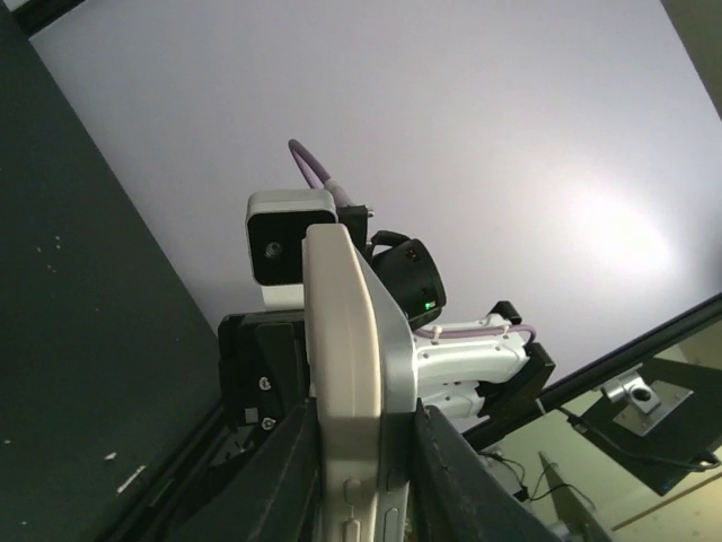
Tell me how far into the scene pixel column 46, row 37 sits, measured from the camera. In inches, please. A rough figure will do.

Seen from the camera, pixel column 46, row 37 lies at a depth of 30in.

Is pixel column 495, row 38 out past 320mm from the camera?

yes

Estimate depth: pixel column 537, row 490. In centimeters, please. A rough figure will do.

Measured from the camera, pixel column 537, row 490 is 98cm away.

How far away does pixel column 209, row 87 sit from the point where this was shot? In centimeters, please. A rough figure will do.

In this image, the depth of pixel column 209, row 87 is roughly 77cm.

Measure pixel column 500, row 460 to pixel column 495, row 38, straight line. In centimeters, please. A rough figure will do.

Taking depth into account, pixel column 500, row 460 and pixel column 495, row 38 are 75cm apart.

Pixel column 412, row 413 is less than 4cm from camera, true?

no

